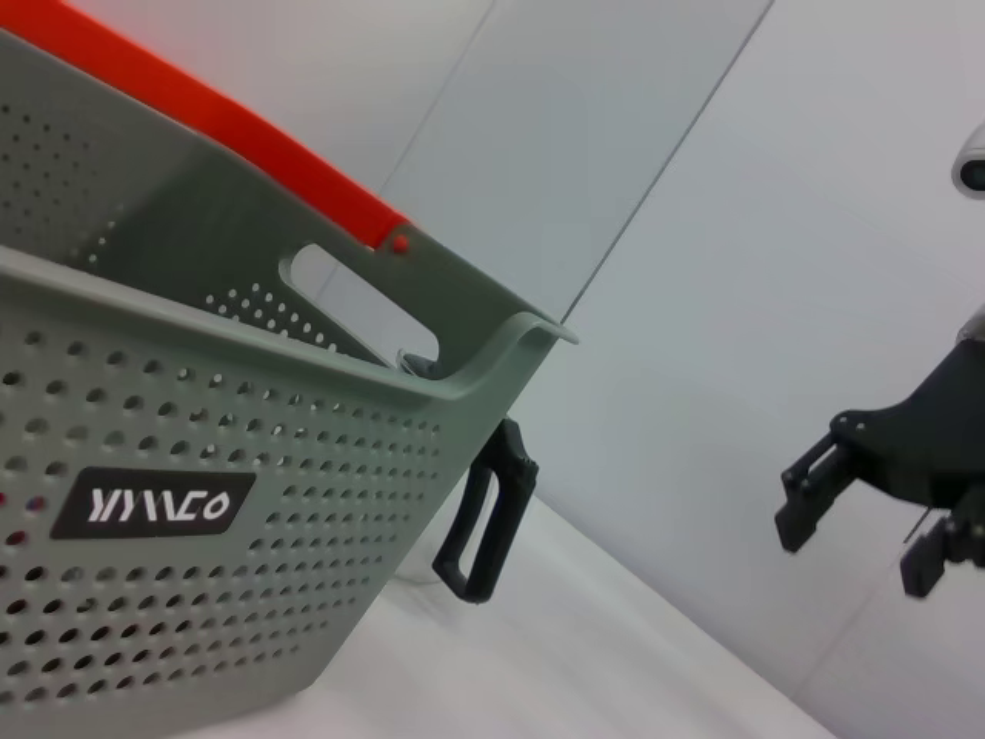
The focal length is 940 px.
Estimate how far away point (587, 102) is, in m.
0.771
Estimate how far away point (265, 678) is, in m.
0.351
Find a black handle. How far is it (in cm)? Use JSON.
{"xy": [504, 458], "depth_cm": 54.4}
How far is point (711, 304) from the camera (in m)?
0.922
